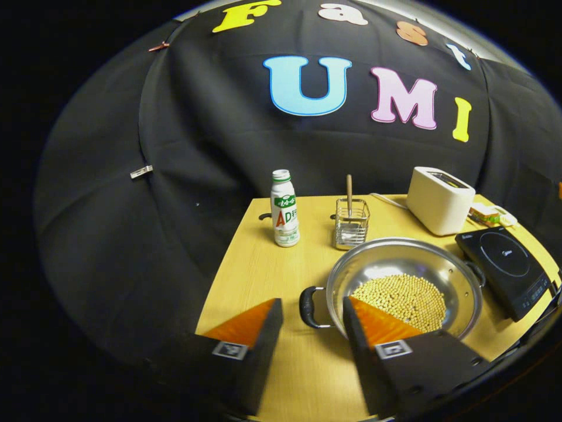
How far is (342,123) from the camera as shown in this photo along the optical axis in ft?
2.074

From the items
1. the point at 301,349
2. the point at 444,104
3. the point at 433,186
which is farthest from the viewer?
the point at 444,104

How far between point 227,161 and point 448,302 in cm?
80.8

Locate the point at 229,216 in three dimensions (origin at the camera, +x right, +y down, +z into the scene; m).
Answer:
(-0.226, 0.026, 0.801)

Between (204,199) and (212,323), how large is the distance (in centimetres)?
59.0

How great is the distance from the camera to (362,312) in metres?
0.100

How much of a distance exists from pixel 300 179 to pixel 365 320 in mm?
704

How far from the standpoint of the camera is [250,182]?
73.8 cm

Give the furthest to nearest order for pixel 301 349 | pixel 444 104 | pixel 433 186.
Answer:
pixel 444 104, pixel 433 186, pixel 301 349

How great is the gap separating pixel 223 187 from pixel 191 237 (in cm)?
28.9

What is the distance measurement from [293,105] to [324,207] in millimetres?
442

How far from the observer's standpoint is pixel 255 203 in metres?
0.696

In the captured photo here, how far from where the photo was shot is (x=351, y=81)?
1.741 feet

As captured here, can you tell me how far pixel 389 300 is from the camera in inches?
10.03

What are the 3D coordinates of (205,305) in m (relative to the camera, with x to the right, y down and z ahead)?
(-0.155, 0.199, 0.300)

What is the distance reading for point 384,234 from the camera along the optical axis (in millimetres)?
469

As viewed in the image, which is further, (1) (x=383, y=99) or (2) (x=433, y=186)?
(1) (x=383, y=99)

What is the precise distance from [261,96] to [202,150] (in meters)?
0.315

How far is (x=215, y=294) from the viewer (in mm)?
327

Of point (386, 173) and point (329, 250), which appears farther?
point (386, 173)

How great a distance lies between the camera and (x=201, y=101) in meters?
0.547

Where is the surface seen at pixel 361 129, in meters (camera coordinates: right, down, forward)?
(0.305, -0.373, 0.643)

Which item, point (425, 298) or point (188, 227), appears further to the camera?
point (188, 227)
